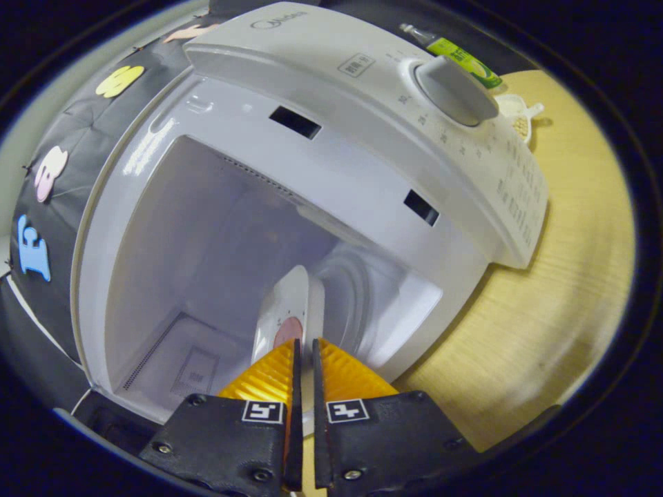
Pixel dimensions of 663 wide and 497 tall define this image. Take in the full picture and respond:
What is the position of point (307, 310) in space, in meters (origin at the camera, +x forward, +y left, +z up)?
(0.145, 0.015, -0.048)

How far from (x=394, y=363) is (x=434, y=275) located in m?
0.075

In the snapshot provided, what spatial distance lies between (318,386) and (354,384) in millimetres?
18

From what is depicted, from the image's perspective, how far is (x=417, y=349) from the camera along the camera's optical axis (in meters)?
0.131

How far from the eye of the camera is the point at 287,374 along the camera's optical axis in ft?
0.299

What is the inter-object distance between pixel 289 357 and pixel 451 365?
0.110m

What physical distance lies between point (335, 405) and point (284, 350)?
63 millimetres

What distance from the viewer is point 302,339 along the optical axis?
0.428 feet

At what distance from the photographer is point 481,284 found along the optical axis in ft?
0.448

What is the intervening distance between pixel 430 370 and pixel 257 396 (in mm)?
123

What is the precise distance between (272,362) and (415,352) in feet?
0.321

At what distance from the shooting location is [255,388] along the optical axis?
7.4 centimetres

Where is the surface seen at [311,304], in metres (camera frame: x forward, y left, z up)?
(0.150, 0.013, -0.044)

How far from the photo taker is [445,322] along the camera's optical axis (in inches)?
5.15

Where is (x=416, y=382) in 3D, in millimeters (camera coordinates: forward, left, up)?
(128, -69, -111)

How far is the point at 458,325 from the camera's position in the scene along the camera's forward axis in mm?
134

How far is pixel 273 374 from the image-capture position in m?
0.089

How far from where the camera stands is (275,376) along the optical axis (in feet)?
0.286
